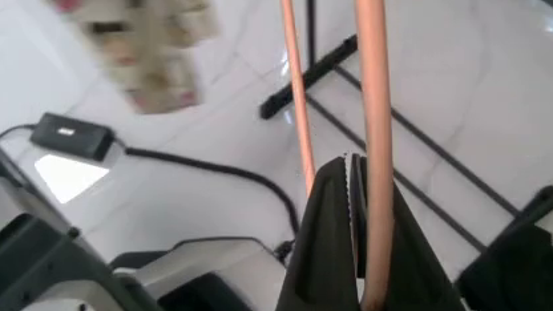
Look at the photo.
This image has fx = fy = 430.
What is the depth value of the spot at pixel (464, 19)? 1.39m.
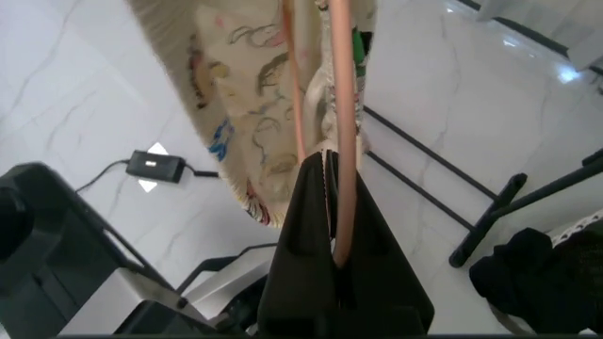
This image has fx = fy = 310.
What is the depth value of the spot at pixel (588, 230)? 0.81m.
